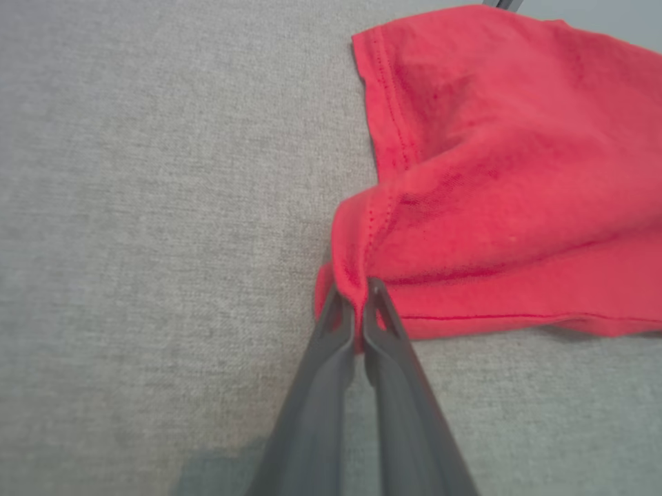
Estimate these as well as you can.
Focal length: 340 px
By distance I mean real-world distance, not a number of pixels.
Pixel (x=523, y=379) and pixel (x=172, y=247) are 131 mm apart.
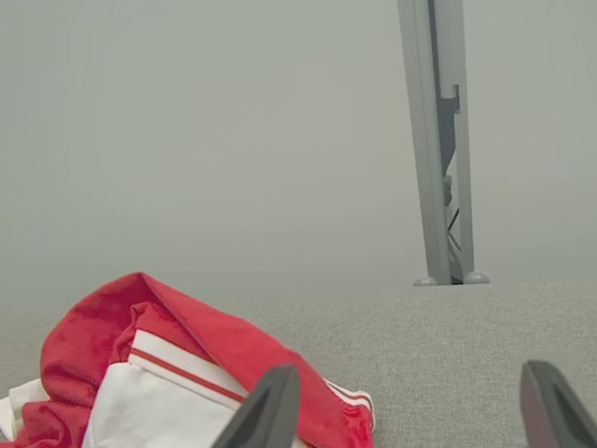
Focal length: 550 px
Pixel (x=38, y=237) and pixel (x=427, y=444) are 824 mm apart.
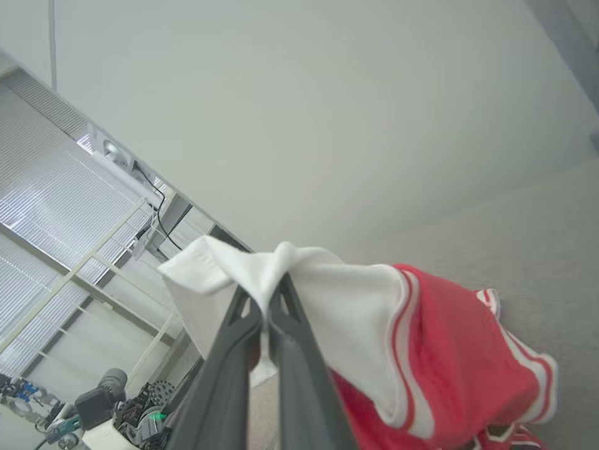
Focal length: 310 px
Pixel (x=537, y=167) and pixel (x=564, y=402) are 525 mm apart.
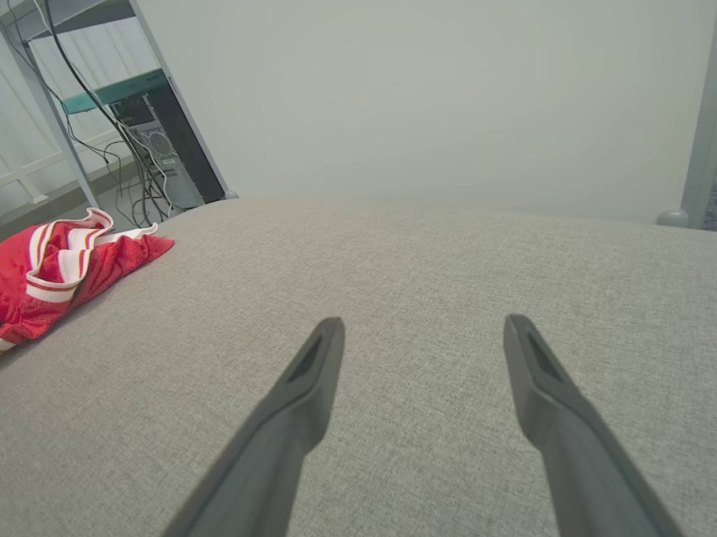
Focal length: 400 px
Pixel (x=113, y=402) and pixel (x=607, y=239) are 361 mm apart.
